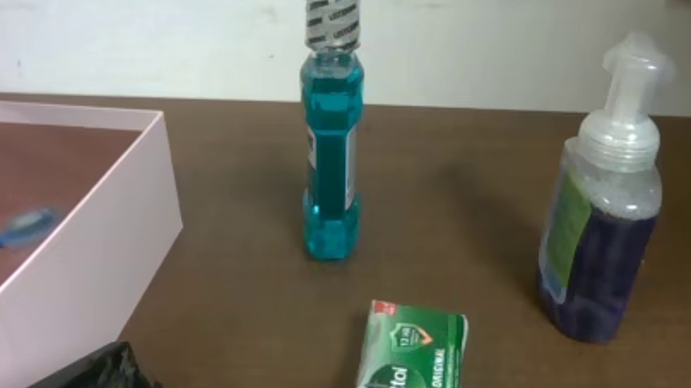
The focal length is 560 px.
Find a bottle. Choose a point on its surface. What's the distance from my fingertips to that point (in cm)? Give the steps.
Where the fingertips would meet: at (406, 372), depth ≈ 9.5 cm
Bottle: at (608, 199), depth ≈ 29.4 cm
Ahead = object depth − fingertip depth = 29.4 − 9.5 = 19.9 cm
Right of the fingertips ≈ 10.7 cm
Down from the fingertips ≈ -1.9 cm
Distance = √(ahead² + right² + down²) = √(19.9² + 10.7² + (-1.9)²) = 22.7 cm
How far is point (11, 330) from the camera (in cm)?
21.8
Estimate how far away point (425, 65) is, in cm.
61.3
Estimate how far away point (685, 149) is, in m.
0.58
